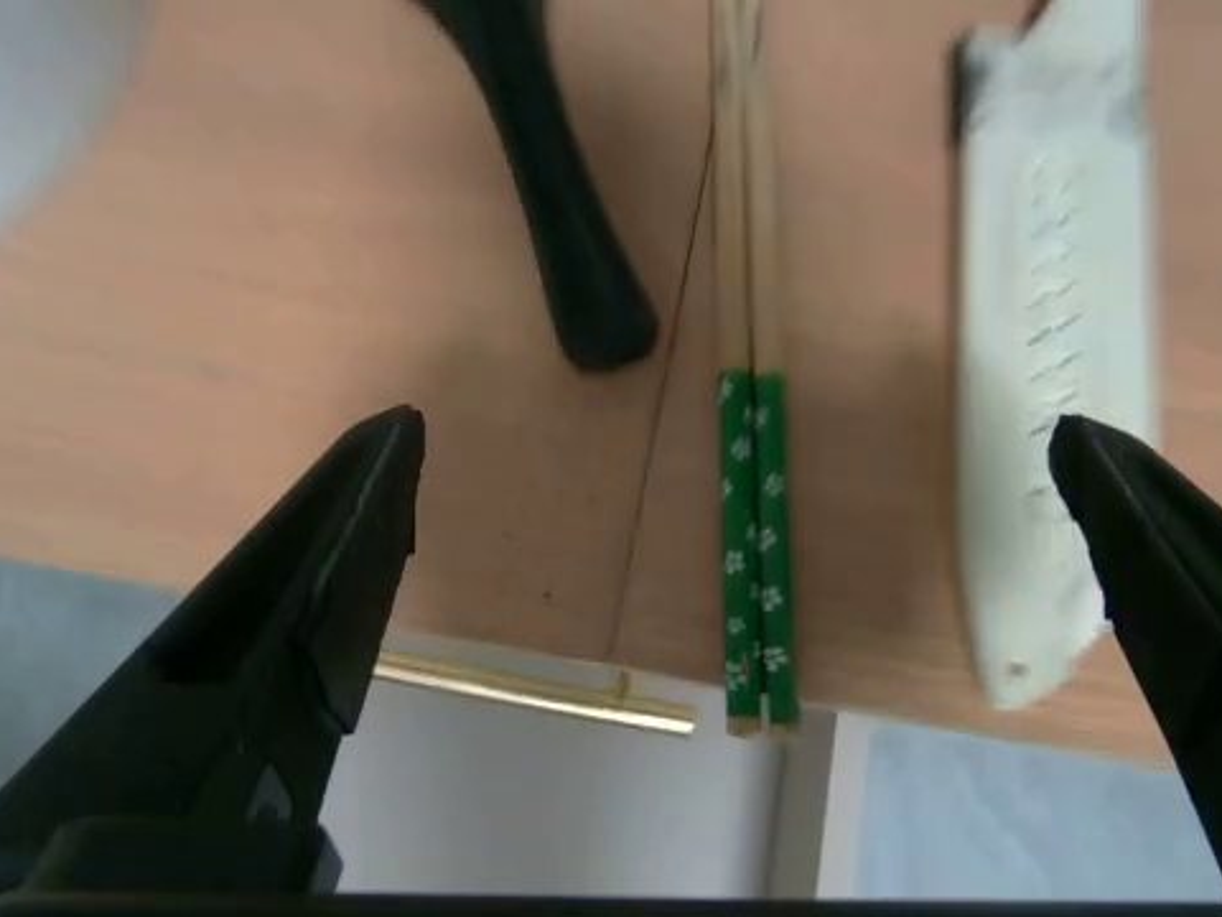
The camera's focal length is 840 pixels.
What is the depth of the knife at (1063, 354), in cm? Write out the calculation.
Real size ≈ 4.8 cm
Opposite edges: (957, 356), (1153, 353)
Size in pixels = √((1153 − 957)² + (356 − 353)²) = 196 px
Depth = focal length × real size ÷ size in pixels = 840 × 4.8 ÷ 196 = 20.6 cm
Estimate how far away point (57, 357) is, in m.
0.198
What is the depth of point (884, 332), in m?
0.209
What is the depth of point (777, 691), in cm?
17.5
